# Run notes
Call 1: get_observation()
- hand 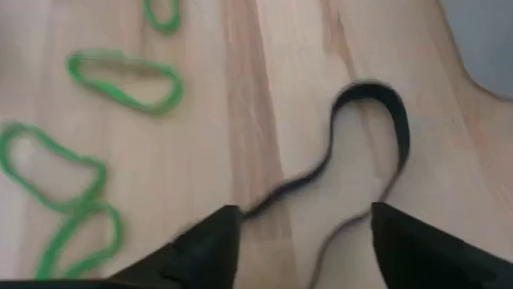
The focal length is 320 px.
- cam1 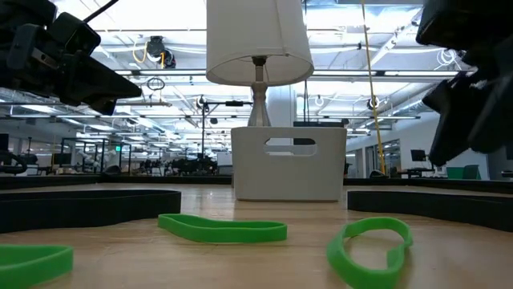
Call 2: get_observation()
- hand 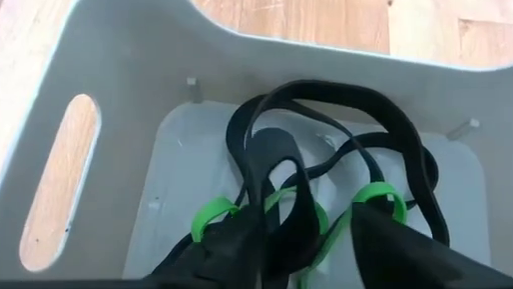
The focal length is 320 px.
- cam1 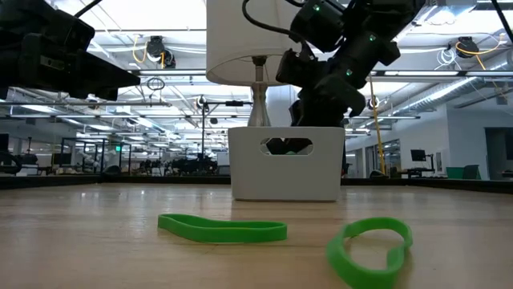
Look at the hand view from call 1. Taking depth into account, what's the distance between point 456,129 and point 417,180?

34 millimeters

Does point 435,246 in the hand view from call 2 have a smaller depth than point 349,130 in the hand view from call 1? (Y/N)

Y

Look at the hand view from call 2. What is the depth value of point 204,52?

138 millimeters

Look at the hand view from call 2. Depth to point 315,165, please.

165 millimeters

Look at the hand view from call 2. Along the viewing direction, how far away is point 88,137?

174 millimeters

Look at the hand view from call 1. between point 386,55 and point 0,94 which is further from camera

Point 0,94

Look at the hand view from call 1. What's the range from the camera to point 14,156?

188 millimeters

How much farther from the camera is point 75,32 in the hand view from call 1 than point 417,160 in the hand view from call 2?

74 millimeters

